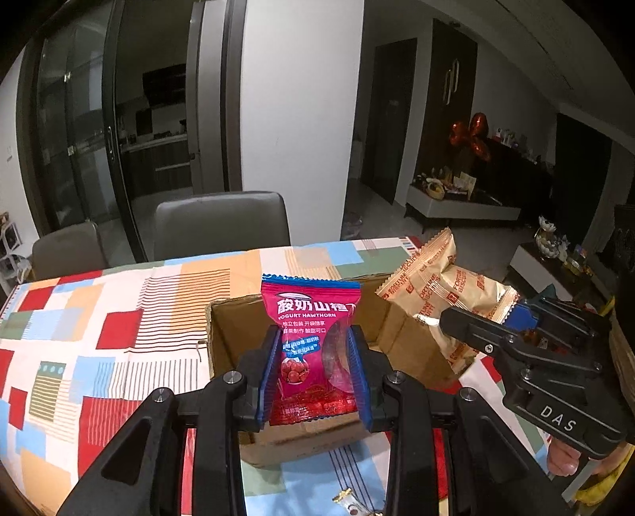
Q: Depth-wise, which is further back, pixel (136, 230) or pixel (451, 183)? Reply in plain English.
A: It would be pixel (451, 183).
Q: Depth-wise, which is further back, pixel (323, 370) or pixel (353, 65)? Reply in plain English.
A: It would be pixel (353, 65).
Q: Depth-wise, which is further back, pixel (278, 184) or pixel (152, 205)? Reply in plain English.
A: It would be pixel (152, 205).
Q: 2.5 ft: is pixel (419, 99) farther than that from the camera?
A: yes
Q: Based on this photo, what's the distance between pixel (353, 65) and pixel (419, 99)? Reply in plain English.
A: Somewhere around 4.7 ft.
